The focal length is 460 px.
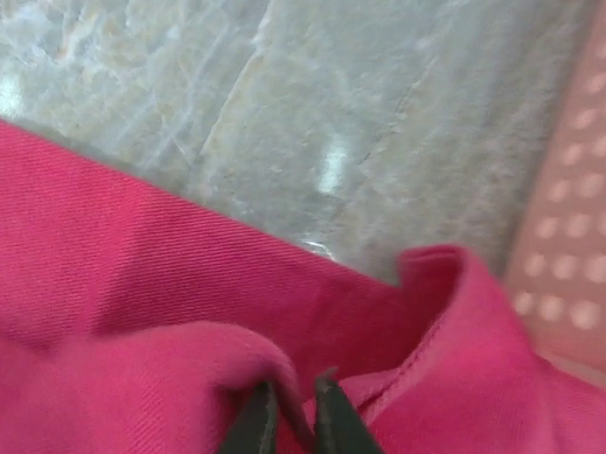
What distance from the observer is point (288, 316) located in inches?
6.80

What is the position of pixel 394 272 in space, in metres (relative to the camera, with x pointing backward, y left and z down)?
(-0.185, -0.036, 0.018)

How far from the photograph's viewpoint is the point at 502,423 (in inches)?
6.14

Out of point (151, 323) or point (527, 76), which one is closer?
point (151, 323)

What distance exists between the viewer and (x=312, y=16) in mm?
182

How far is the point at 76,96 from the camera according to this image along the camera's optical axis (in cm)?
16.6

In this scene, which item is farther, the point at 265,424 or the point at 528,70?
the point at 528,70

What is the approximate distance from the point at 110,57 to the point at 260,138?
0.063 metres

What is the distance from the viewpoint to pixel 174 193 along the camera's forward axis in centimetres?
17.1

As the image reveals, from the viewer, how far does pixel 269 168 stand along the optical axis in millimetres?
177

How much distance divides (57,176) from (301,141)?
0.090 m

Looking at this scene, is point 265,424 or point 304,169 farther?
point 304,169

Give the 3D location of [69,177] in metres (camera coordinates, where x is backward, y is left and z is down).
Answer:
(-0.161, 0.084, -0.018)

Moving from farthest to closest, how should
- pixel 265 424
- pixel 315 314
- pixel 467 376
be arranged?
pixel 315 314 → pixel 467 376 → pixel 265 424

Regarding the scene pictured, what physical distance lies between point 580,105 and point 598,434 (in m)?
0.127

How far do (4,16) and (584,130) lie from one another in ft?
0.711

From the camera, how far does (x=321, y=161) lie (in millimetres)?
181

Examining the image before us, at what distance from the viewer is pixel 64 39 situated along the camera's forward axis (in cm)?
16.6

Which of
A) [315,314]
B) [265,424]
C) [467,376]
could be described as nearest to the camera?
[265,424]

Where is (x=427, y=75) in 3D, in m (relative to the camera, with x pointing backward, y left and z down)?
(-0.189, -0.051, -0.062)

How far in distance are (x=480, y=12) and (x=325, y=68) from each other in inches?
2.81

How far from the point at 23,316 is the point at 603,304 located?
0.183 meters

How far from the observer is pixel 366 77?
0.606 ft
